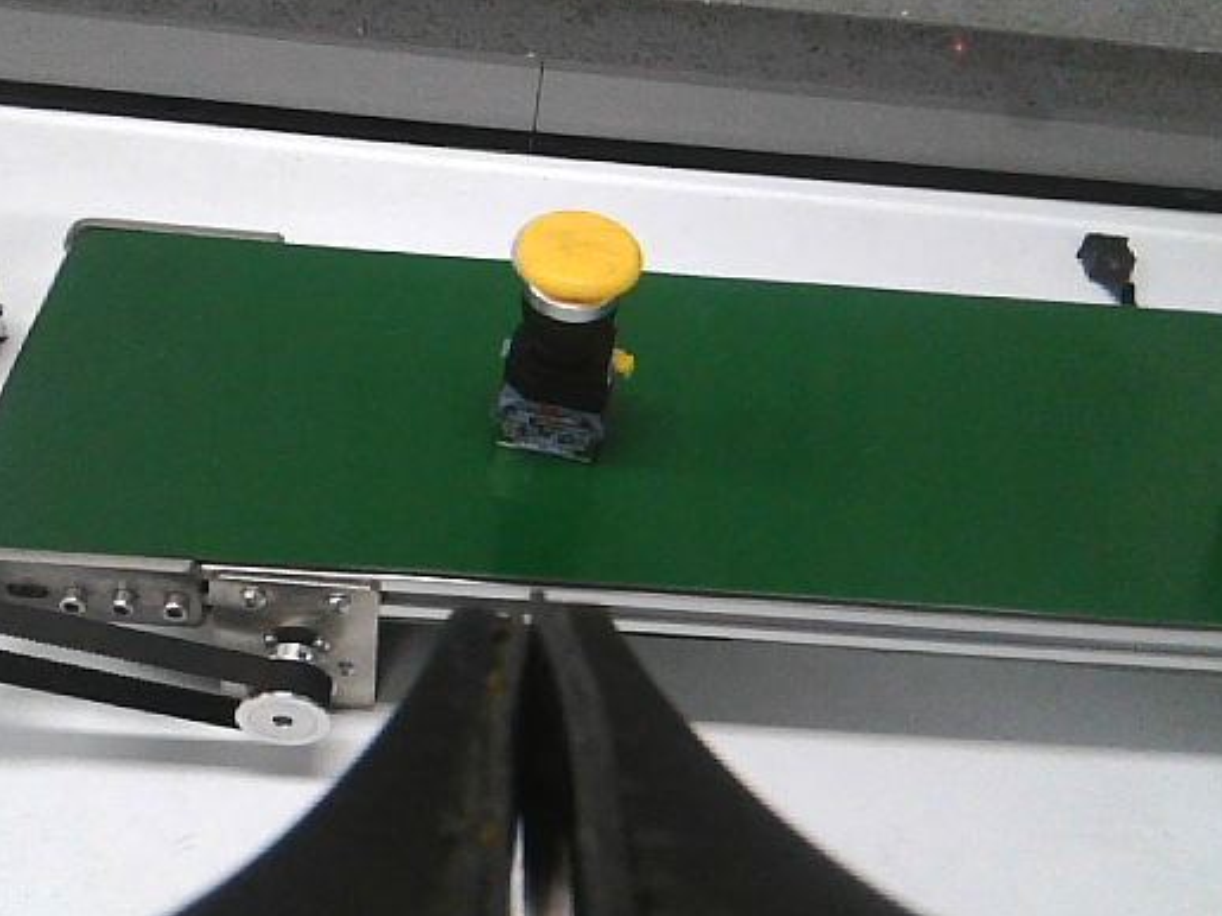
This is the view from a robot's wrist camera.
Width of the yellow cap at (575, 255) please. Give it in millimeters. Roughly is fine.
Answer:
36 millimetres.
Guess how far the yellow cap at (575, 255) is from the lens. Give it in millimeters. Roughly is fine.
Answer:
319 millimetres.
